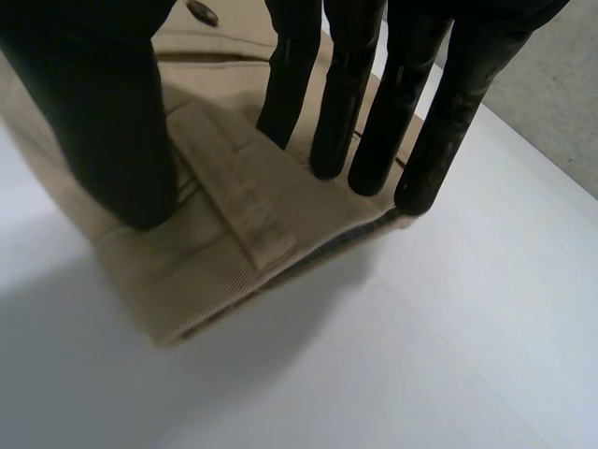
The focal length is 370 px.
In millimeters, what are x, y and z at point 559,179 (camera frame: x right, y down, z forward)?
(393, -63, 544)

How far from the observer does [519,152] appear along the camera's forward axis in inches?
21.50

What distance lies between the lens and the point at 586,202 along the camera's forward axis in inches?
20.86

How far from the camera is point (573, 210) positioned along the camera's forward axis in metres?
0.490

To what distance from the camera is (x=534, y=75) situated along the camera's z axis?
21.76 inches

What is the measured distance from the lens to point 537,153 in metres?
0.565

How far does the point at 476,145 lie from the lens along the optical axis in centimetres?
47.1

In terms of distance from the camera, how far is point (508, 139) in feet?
1.817

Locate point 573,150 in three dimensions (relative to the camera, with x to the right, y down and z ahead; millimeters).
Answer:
(425, -109, 558)

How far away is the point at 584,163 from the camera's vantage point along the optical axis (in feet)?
1.824

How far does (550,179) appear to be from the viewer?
1.755ft

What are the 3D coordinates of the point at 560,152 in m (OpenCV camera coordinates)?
(0.413, -0.107, 0.569)
